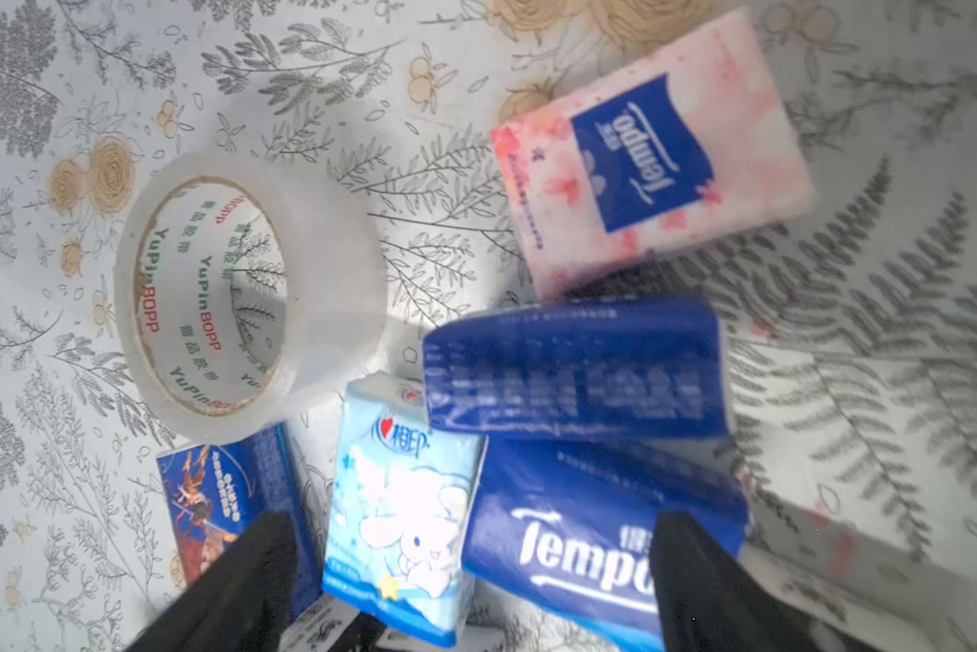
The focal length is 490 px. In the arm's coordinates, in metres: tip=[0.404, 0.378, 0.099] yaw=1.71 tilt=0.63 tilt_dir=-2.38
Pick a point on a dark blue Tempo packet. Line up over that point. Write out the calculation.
Dark blue Tempo packet: pixel (567, 551)
Where the gripper would land: (544, 452)
Error right in the image ≈ 0.007 m
Error up in the image ≈ -0.025 m
Image right, in the arm's axes = (cos(yaw), sin(yaw)) = (cos(1.71), sin(1.71)) = (-0.139, 0.990)
Image up, in the arm's axes = (-sin(yaw), cos(yaw)) = (-0.990, -0.139)
Move = error right × image right + error up × image up = 0.007 × (-0.139, 0.990) + (-0.025) × (-0.990, -0.139) = (0.024, 0.010) m
Goal = tip + move = (0.404, 0.378) + (0.024, 0.010) = (0.428, 0.388) m
Length of the move = √(0.024² + 0.010²) = 0.026 m
Lined up to begin with (within 0.02 m)? 0.026 ≥ 0.02, so no
